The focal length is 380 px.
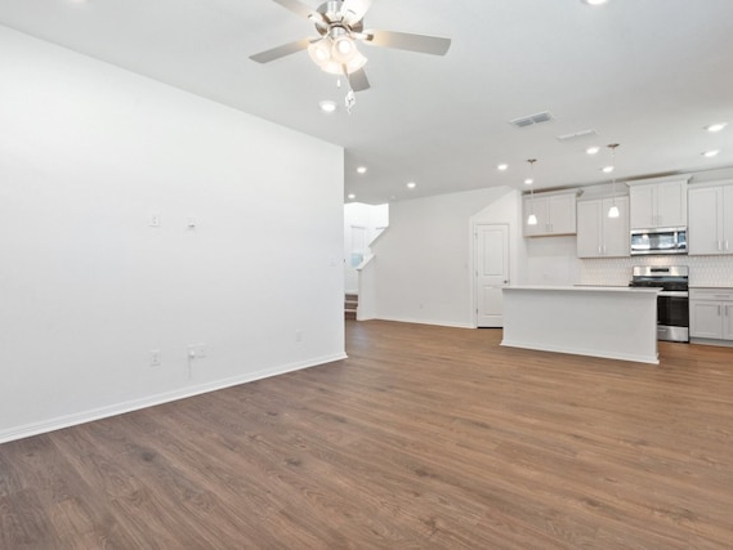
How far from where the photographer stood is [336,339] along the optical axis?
199 inches

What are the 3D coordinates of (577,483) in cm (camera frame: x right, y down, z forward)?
(117, 116, 207)

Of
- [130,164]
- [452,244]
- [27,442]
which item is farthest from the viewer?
[452,244]

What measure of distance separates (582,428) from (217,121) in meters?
4.24

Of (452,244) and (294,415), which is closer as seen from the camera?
(294,415)

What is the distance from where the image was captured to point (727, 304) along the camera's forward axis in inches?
215

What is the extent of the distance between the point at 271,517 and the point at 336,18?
2628 mm

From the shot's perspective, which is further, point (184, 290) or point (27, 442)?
point (184, 290)

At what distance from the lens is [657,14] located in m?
2.42

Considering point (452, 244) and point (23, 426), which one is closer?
point (23, 426)

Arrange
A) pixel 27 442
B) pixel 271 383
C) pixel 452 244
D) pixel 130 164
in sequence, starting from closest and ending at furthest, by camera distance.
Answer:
pixel 27 442
pixel 130 164
pixel 271 383
pixel 452 244

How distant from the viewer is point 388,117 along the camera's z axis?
4100mm

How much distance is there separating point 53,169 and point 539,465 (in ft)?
13.0

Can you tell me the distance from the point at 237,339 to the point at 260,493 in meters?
2.20

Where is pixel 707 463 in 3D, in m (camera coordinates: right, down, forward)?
(2.08, 1.15, 2.26)

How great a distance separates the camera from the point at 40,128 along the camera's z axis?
9.48ft

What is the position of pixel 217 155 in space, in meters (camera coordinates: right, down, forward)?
(-1.49, -1.20, 3.87)

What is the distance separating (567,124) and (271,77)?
3.23m

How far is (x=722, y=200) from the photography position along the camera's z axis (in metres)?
5.68

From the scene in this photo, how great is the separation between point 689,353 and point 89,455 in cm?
679

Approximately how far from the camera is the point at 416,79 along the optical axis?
3282 mm

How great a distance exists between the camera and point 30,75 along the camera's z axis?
2.85 meters

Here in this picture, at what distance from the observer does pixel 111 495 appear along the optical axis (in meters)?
2.08
